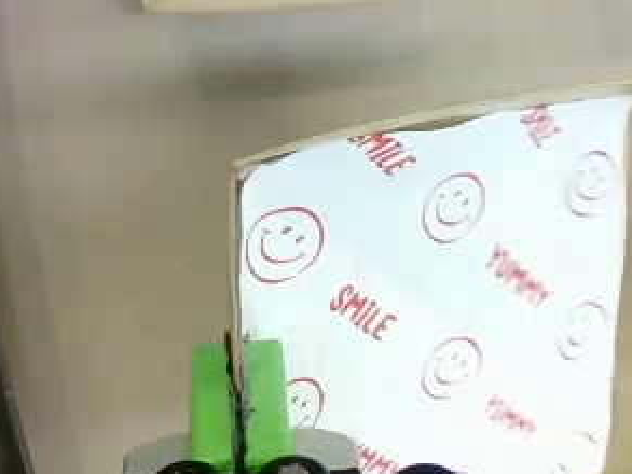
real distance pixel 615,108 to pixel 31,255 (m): 0.247
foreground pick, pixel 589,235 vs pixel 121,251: pixel 589,235
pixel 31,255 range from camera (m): 0.322
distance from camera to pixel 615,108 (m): 0.171
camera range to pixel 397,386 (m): 0.162
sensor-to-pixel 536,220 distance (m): 0.164
